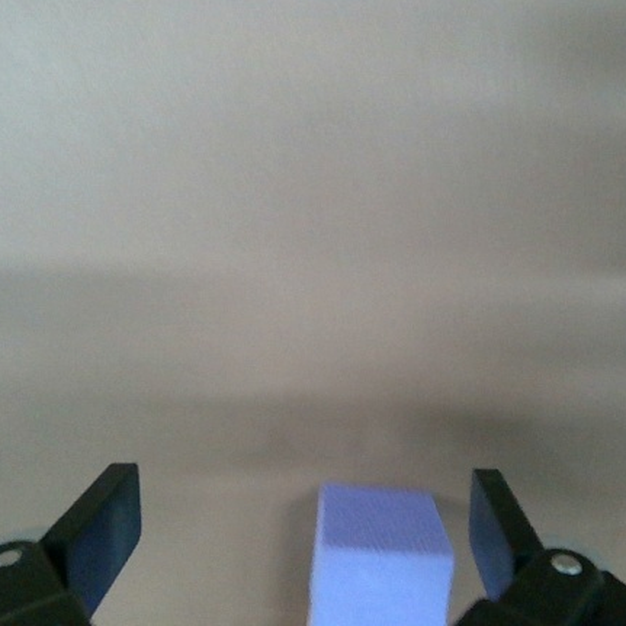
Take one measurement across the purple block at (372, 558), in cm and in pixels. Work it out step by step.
True size ≈ 6.0 cm
Opposite edges: (314, 554), (454, 566)
Apparent size = √((454 - 314)² + (566 - 554)²) = 141 px
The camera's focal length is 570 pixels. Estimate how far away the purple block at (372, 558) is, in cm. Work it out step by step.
Depth = focal length × true size / apparent size = 570 × 6.0 / 141 = 24.3 cm
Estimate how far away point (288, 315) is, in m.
0.281
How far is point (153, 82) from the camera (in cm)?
26.0
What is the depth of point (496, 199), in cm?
27.2
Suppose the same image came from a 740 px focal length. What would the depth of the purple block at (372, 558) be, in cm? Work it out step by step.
Depth = focal length × true size / apparent size = 740 × 6.0 / 141 = 31.5 cm
